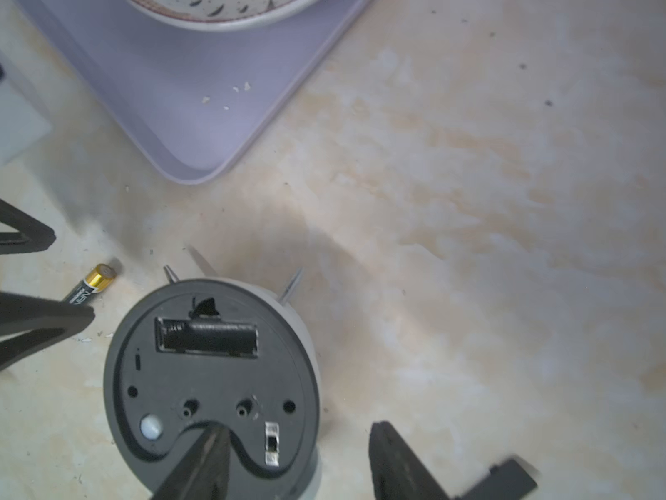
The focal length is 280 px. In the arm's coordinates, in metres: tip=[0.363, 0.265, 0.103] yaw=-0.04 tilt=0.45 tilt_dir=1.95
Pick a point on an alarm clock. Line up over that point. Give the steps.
Alarm clock: pixel (214, 381)
Spot straight below the gripper: (315, 378)
Offset right in the picture: about -0.051 m
Offset up in the picture: about -0.006 m
Picture right, in the arm's axes = (cos(yaw), sin(yaw)) = (cos(-0.04), sin(-0.04)) = (0.999, -0.040)
Picture up, in the arm's axes = (-sin(yaw), cos(yaw)) = (0.040, 0.999)
Move = offset right * picture right + offset up * picture up = -0.051 * (0.999, -0.040) + (-0.006) * (0.040, 0.999) = (-0.051, -0.004) m
Target = tip + move = (0.363, 0.265) + (-0.051, -0.004) = (0.312, 0.261) m
Length of the move = sqrt((-0.051)^2 + (-0.004)^2) = 0.051 m
Already lined up (within 0.02 m)? 0.051 >= 0.02, so no
